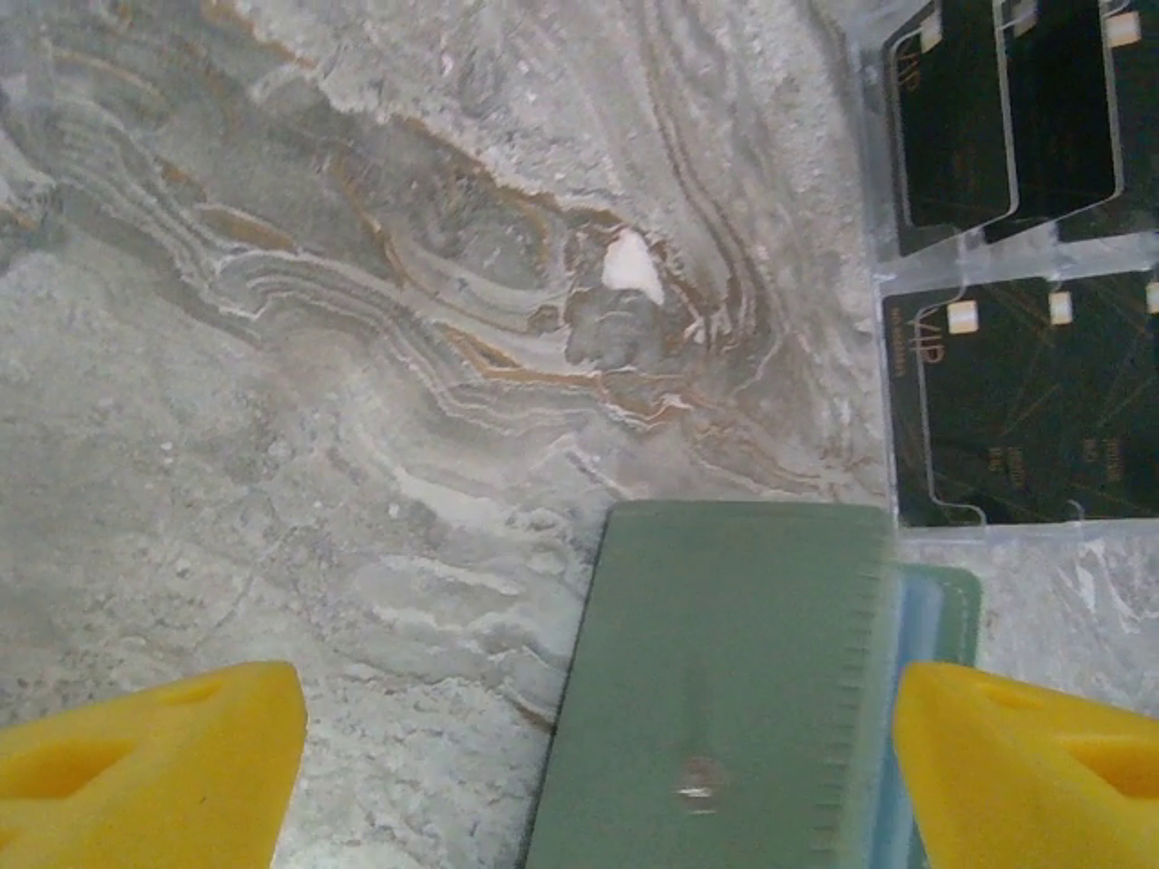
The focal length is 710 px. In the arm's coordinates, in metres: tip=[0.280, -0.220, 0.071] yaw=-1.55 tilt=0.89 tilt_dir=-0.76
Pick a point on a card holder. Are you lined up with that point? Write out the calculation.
Card holder: at (725, 688)
Where the gripper would land if lowered straight down: (398, 648)
Gap right in the picture ≈ 0.054 m
Gap up in the picture ≈ -0.010 m
Picture right, in the arm's axes = (cos(yaw), sin(yaw)) = (cos(-1.55), sin(-1.55)) = (0.021, -1.000)
Picture up, in the arm's axes = (-sin(yaw), cos(yaw)) = (1.000, 0.021)
Move = gap right · picture right + gap up · picture up = 0.054 · (0.021, -1.000) + (-0.010) · (1.000, 0.021) = (-0.009, -0.054) m
New position = tip + move = (0.280, -0.220) + (-0.009, -0.054) = (0.271, -0.274) m
Length of the move = √((-0.009)² + (-0.054)²) = 0.055 m
Lined up (within 0.02 m)? 0.055 ≥ 0.02, so no
